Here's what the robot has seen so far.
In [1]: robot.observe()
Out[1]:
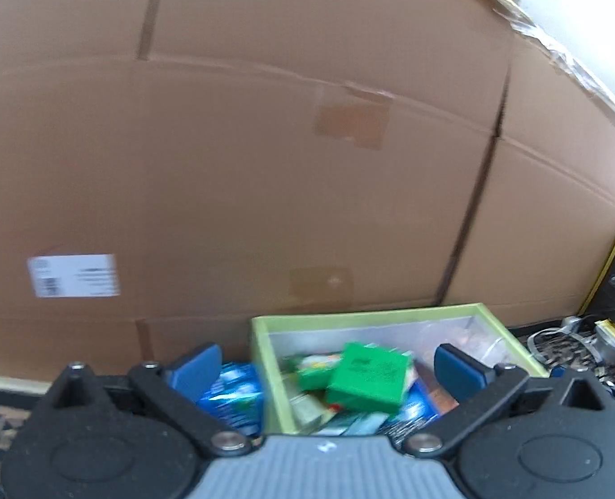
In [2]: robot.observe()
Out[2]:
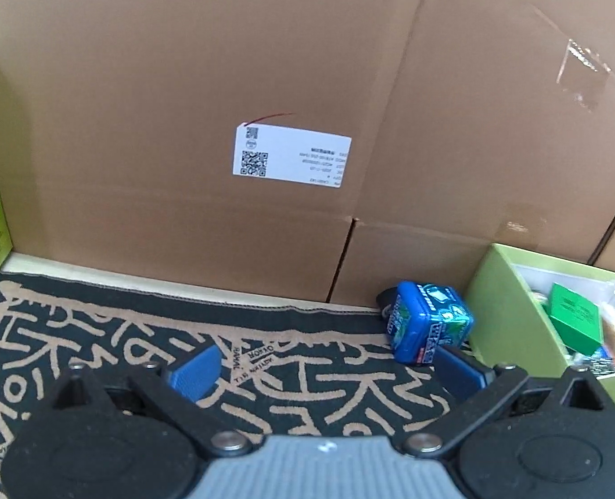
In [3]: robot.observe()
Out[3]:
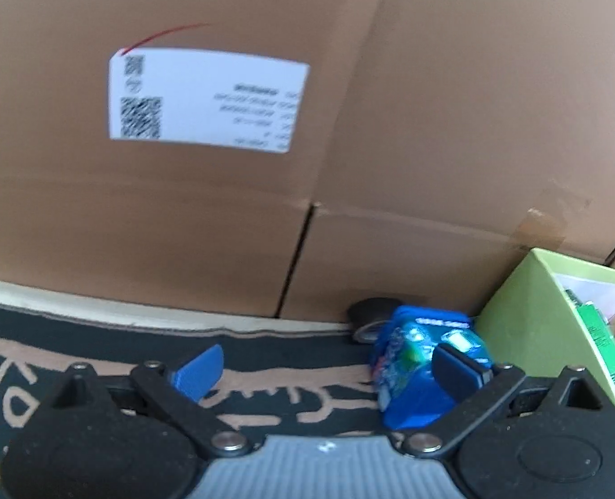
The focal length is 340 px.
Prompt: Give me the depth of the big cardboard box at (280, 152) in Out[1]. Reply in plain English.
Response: The big cardboard box at (280, 152) in Out[1] appears at a camera distance of 248 mm.

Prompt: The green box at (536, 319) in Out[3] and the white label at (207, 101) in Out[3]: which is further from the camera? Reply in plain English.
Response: Of the green box at (536, 319) in Out[3] and the white label at (207, 101) in Out[3], the one with the larger depth is the green box.

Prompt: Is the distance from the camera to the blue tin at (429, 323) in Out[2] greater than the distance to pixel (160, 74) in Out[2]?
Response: yep

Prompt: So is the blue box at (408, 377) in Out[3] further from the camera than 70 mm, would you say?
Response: yep

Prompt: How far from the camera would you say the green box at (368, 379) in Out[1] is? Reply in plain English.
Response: The camera is separated from the green box at (368, 379) in Out[1] by 274 mm.

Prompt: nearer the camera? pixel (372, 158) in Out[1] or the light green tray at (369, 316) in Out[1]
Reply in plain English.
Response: Of pixel (372, 158) in Out[1] and the light green tray at (369, 316) in Out[1], the one in front from the camera's view is pixel (372, 158) in Out[1].

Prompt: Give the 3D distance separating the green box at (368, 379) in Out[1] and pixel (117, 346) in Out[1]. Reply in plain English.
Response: Taking depth into account, the green box at (368, 379) in Out[1] and pixel (117, 346) in Out[1] are 237 mm apart.

